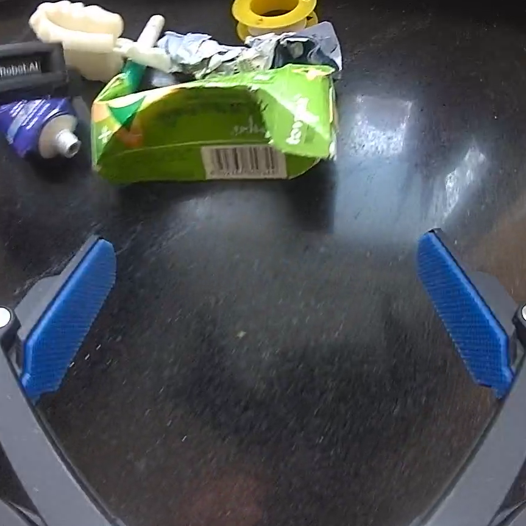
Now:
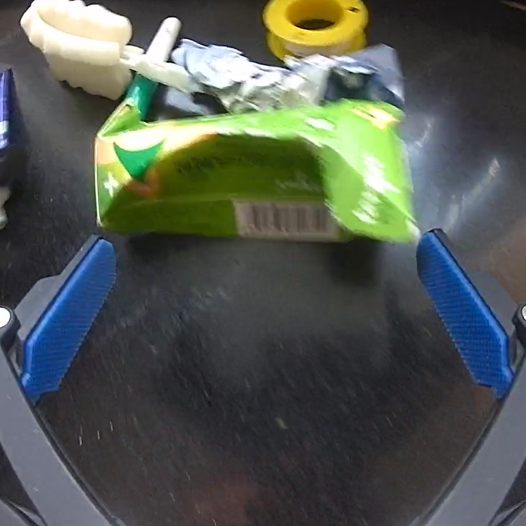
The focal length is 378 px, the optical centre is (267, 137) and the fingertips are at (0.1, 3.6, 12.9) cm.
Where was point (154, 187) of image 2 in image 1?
[138, 135]
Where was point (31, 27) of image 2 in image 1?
[39, 25]
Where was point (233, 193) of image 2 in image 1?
[200, 140]
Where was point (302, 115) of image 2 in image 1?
[251, 75]
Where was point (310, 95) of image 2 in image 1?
[261, 63]
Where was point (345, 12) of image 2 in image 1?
[300, 1]
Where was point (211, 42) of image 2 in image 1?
[188, 32]
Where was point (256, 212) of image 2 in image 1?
[219, 154]
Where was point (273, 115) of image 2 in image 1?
[230, 77]
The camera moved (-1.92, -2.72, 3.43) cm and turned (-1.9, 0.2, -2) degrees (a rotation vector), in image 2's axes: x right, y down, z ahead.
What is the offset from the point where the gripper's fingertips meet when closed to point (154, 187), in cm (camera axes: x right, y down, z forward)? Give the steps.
Same point in image 1: (138, 135)
Lens distortion: small
Corrected for the turn = (138, 135) rotated by (1.9, -0.2, 2) degrees = (137, 118)
Disparity in y = 118 − 187 = -69 px
Pixels from centre = 118 − 137 = -19 px
Depth = (focal length × move down − pixels from centre × move ahead) ÷ disparity = (378 × (-2.72) − (-19) × 3.43) ÷ (-69) = (-1028.16 − (-65.17)) ÷ (-69) = -962.99 ÷ (-69) = 14.0 cm
Right of the camera = (x − centre x) × depth ÷ focal length = (154 − 267) × 14.0 ÷ 378 = -4.2 cm
Down from the camera = (y − centre y) × depth ÷ focal length = (187 − 137) × 14.0 ÷ 378 = 1.9 cm
From the fingertips = (right, down, depth) − fingertips = (-4.2, 1.9, 14.0) − (0.1, 3.6, 12.9) = (-4.3, -1.7, 1.1) cm
Between the fingers? maybe
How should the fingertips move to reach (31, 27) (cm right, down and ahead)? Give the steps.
Same point in image 1: (39, 25)
Lens distortion: too large to triangulate
Depth ≈ 19.1 cm
Right of the camera ≈ -14.4 cm
Down from the camera ≈ -6.7 cm
From the fingertips = (right, down, depth) − fingertips = (-14.4, -6.7, 19.1) − (0.1, 3.6, 12.9) = (-14.5, -10.3, 6.2) cm
Between the fingers? no
